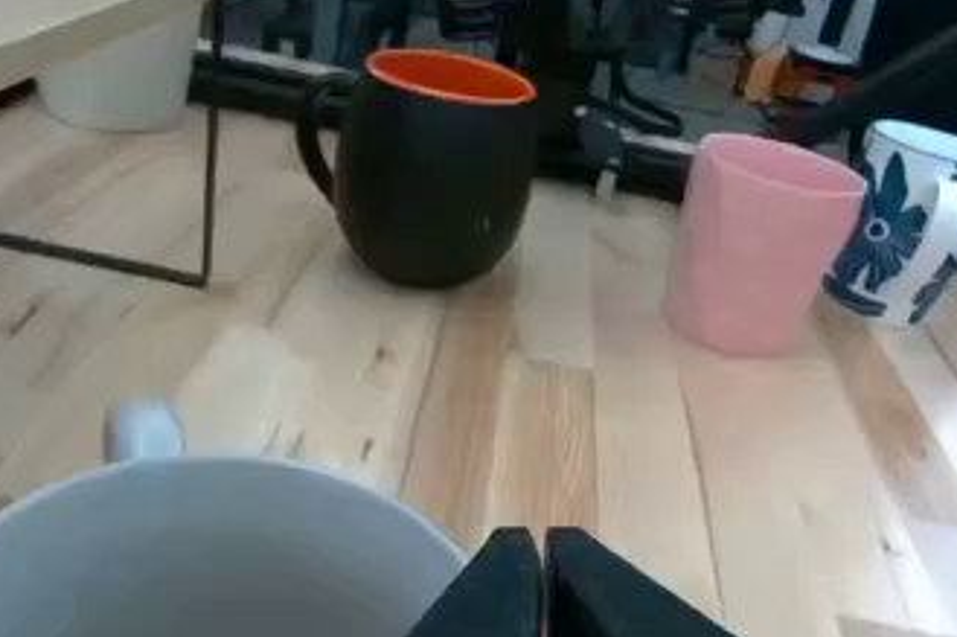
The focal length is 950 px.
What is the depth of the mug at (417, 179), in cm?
51.9
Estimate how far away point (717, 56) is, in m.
0.57
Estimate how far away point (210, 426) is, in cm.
39.8
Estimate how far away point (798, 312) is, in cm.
55.7
